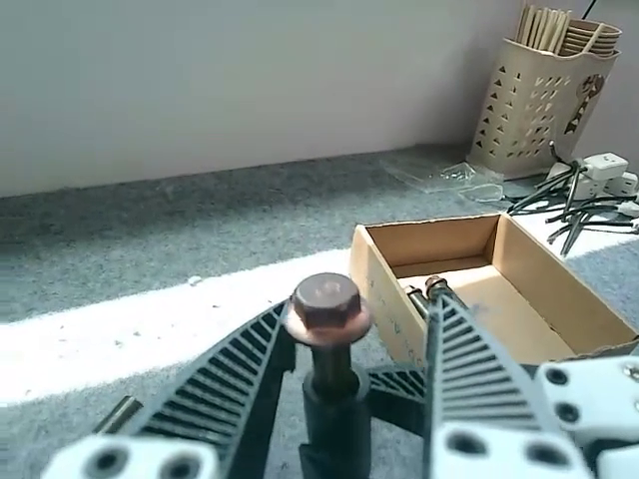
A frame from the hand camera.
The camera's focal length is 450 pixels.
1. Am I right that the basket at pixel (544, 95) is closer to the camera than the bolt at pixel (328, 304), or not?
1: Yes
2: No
2: No
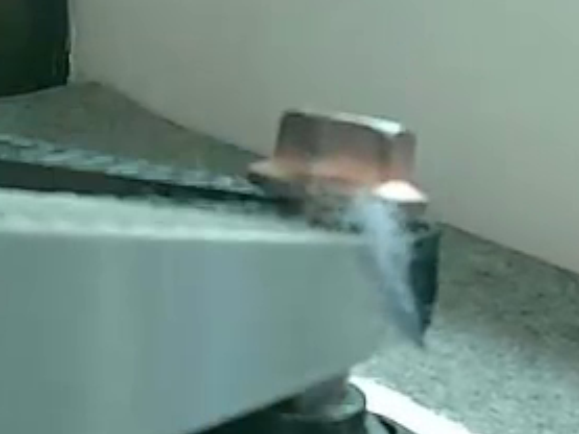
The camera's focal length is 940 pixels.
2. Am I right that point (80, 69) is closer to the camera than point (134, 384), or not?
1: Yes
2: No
2: No
